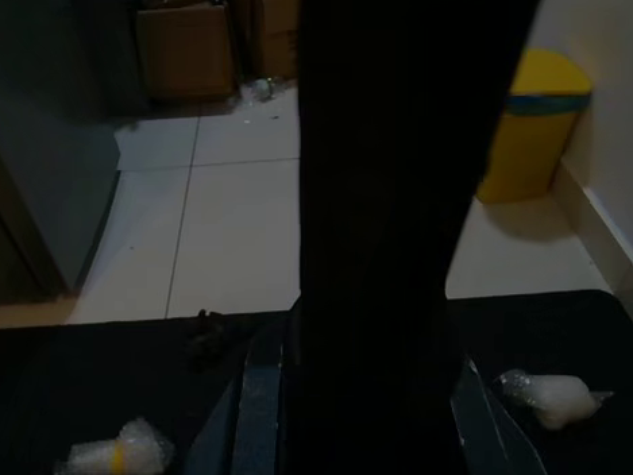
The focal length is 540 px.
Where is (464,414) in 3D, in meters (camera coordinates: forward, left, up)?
(0.075, -0.021, -0.025)

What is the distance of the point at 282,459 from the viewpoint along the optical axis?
0.07 metres

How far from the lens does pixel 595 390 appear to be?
0.85 m

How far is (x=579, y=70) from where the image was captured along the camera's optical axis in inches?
43.69

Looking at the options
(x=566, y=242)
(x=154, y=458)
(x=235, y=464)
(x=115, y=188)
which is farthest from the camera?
(x=115, y=188)

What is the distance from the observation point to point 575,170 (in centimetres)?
114.9

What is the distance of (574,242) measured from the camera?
3.690 feet

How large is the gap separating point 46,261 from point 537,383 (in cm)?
85.1

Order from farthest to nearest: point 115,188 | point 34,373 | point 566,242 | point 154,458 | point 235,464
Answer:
point 115,188
point 566,242
point 34,373
point 154,458
point 235,464

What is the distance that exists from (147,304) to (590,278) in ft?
2.84

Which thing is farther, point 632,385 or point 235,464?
point 632,385

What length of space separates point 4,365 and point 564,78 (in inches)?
46.84

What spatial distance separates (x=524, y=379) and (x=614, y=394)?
173mm

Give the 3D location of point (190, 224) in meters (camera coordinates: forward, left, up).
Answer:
(1.216, 0.281, 0.027)

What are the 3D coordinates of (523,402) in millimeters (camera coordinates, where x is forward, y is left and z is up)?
(794, -311, -249)

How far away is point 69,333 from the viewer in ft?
3.23

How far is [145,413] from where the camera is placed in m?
0.85

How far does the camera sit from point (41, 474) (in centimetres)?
76.9

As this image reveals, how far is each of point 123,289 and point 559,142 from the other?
95.0 centimetres

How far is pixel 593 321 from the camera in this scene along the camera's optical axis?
958 mm

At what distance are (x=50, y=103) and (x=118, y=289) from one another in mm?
371

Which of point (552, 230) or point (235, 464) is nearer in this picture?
point (235, 464)
